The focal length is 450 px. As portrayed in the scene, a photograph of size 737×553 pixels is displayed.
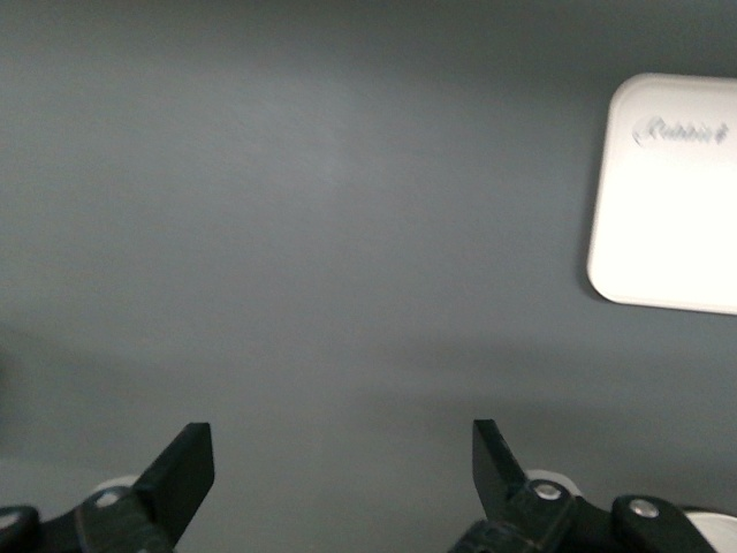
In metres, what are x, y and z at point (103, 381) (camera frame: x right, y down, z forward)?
(-0.310, 0.116, 0.510)

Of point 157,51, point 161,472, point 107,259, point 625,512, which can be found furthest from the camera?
point 107,259

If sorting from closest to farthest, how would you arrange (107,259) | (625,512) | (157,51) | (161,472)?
(625,512)
(161,472)
(157,51)
(107,259)

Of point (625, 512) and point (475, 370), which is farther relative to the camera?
point (475, 370)

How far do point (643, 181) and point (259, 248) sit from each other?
39.8 centimetres

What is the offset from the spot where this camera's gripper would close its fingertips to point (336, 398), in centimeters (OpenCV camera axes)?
(-2.9, 6.7, 32.9)

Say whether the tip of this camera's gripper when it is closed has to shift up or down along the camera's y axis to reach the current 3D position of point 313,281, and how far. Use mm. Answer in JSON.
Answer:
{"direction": "up", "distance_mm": 62}

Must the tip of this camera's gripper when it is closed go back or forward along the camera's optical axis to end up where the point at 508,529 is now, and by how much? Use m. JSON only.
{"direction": "back", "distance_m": 0.078}

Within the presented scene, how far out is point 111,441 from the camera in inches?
20.42

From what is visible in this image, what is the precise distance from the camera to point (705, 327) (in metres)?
0.458

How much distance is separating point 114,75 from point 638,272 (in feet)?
1.915

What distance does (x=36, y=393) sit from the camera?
0.518m

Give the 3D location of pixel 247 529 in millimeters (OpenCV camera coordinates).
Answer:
(-147, 291, 520)

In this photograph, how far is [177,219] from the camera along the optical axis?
0.482 metres

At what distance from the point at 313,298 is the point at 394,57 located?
262 millimetres

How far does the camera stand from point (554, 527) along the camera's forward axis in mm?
93

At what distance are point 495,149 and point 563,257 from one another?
13.1 centimetres

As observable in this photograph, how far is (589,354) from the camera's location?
0.469 m

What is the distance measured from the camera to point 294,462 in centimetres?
50.6

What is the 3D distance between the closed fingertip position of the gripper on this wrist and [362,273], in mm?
319

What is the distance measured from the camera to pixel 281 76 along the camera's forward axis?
1.500 ft

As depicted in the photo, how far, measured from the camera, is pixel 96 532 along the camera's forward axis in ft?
0.301

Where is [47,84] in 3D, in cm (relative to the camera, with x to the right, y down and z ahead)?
(-34.8, -21.1, 47.4)

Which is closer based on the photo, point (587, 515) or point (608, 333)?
point (587, 515)

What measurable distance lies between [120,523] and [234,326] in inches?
16.14

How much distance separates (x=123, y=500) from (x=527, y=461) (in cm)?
47.0
